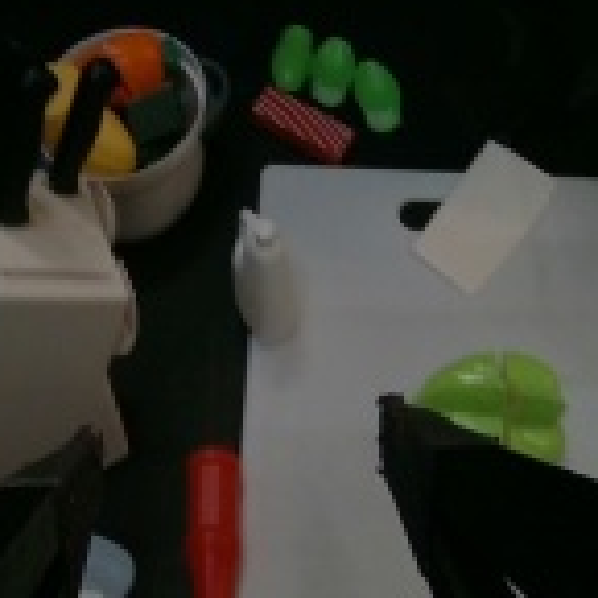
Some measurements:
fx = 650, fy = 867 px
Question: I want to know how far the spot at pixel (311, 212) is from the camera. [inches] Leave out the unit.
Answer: 17.6

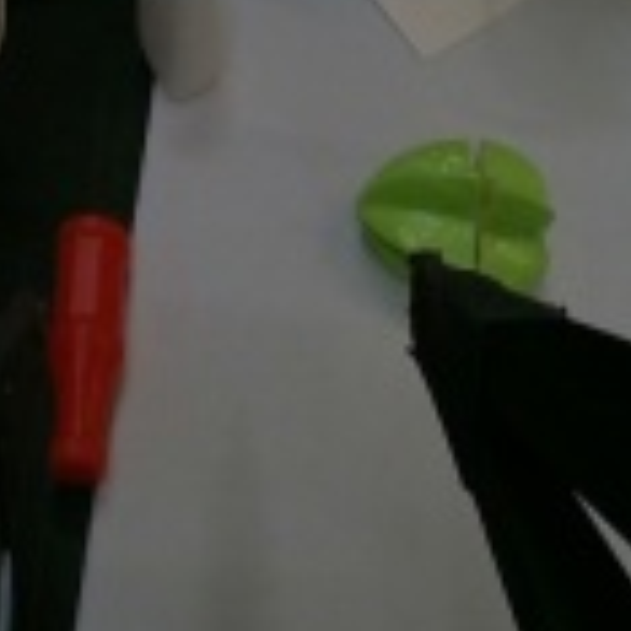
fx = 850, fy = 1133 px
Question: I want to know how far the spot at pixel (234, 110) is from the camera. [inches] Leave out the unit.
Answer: 14.8

